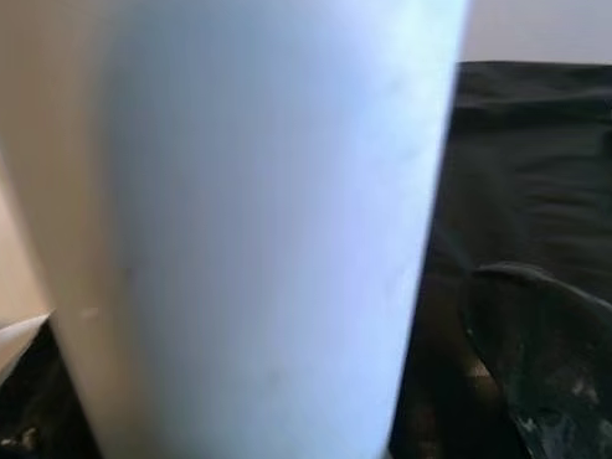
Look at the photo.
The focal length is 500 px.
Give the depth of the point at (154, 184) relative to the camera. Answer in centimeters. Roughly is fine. 5 centimetres.
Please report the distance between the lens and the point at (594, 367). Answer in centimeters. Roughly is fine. 7 centimetres.
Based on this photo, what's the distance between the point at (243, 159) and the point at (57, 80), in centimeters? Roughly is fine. 2 centimetres.
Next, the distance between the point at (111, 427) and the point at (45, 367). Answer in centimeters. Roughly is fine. 1 centimetre.
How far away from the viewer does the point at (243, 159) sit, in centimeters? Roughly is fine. 5 centimetres.
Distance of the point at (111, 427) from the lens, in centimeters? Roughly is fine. 6 centimetres.
